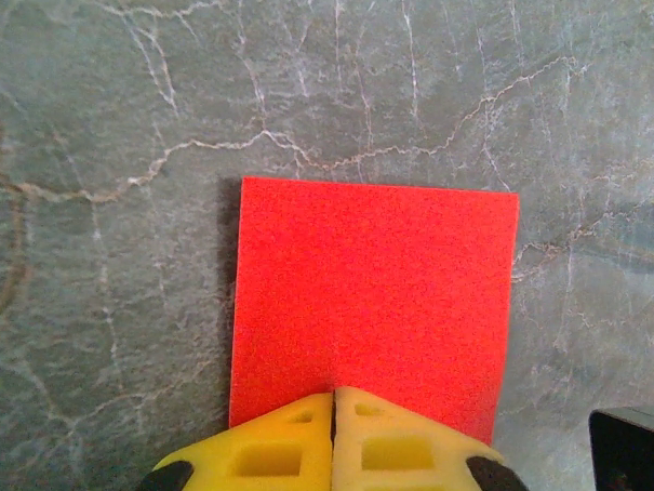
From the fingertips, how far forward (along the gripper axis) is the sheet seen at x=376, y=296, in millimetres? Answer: 14 millimetres.
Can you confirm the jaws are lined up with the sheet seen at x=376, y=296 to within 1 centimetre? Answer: No.
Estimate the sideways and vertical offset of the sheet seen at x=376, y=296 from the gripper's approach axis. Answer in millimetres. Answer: Right: 8 millimetres / up: 21 millimetres.
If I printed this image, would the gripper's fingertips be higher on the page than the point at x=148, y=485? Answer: Yes.
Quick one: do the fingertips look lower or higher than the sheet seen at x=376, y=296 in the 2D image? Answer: Lower.
